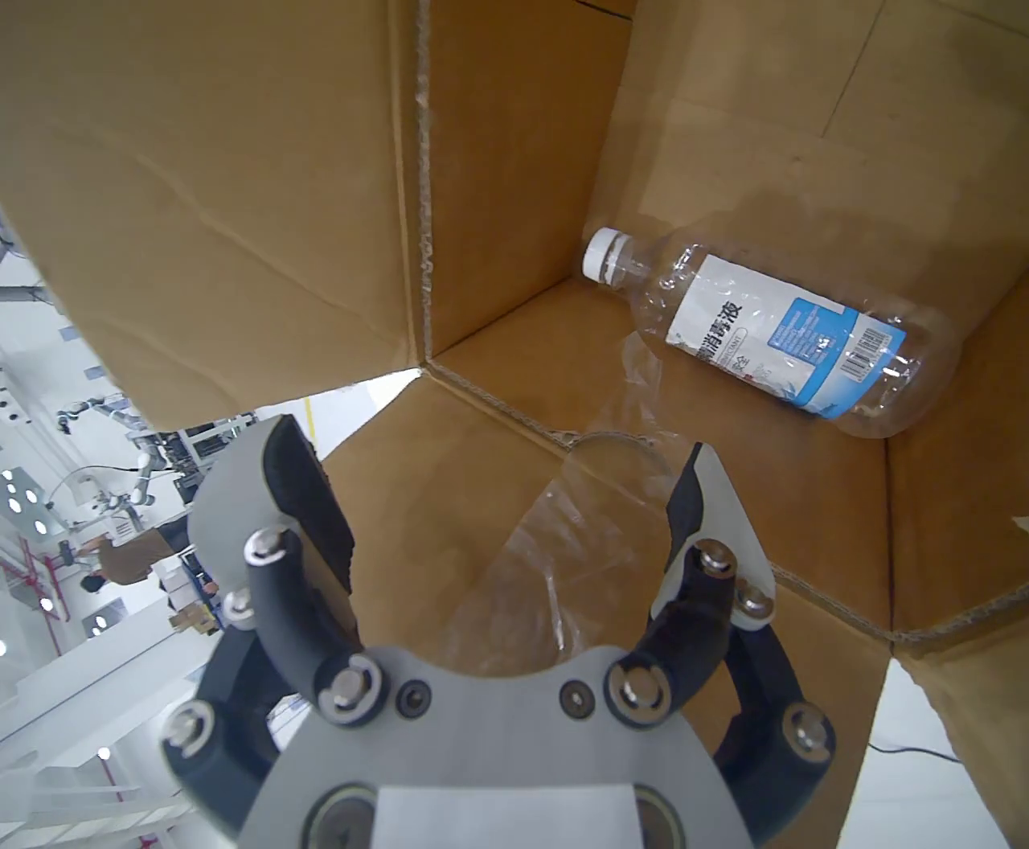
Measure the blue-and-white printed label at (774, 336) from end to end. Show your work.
Physical size: about 9.5 cm
Edge pixels: (684, 298), (876, 379)
Size in pixels = sqrt((876 - 684)^2 + (379 - 298)^2) = 208 px
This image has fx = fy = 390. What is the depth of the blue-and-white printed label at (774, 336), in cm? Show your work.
Distance from the camera = focal length * physical size / size in pixels = 390 * 9.5 / 208 = 17.8 cm
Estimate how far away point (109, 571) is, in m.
3.84
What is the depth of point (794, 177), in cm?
19.8
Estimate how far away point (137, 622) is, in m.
4.97
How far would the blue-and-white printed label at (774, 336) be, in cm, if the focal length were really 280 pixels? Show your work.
Distance from the camera = focal length * physical size / size in pixels = 280 * 9.5 / 208 = 12.8 cm
